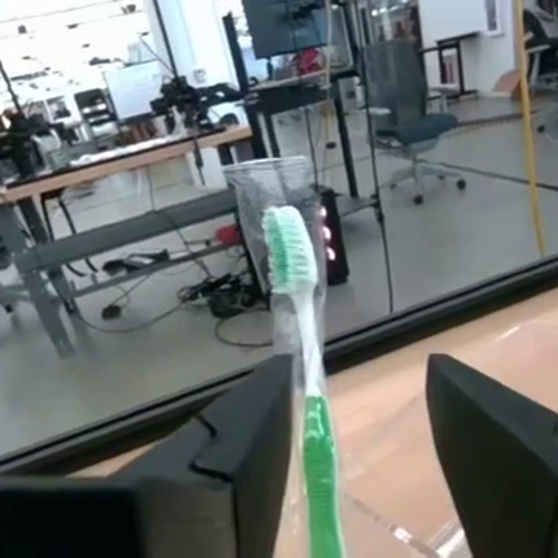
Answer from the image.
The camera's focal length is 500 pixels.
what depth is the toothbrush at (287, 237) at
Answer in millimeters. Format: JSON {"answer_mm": 166}
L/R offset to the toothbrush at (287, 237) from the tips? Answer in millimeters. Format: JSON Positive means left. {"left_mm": 18}
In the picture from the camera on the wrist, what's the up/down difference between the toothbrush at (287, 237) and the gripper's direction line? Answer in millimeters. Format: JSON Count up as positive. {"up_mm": 13}
